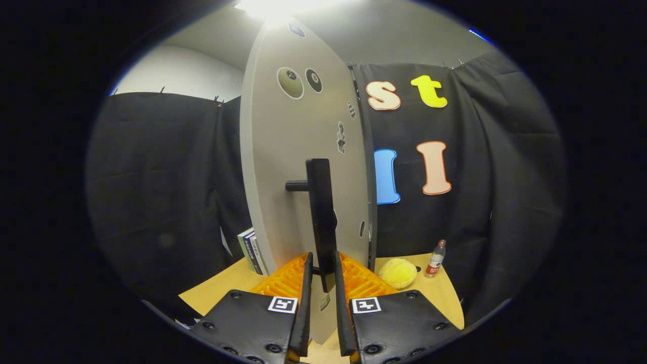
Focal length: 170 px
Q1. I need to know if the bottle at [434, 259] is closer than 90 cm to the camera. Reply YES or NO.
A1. YES

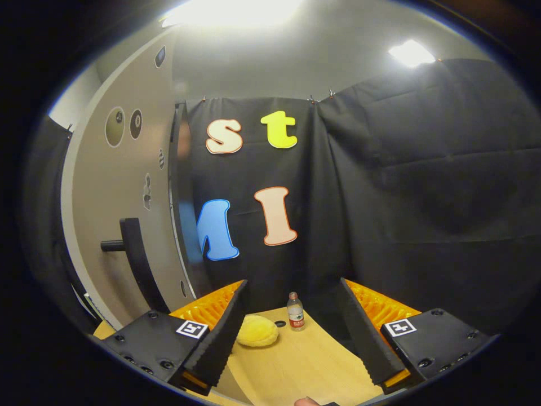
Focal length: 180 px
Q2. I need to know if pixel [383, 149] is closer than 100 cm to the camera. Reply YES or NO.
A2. YES

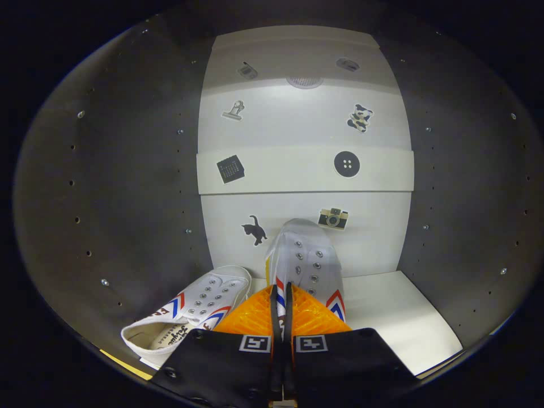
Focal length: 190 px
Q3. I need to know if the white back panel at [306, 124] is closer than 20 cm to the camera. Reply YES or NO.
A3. NO

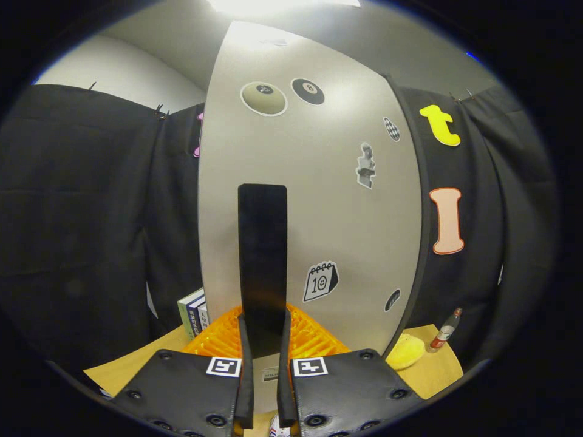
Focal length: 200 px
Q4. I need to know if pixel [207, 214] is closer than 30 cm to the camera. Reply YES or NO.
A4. YES

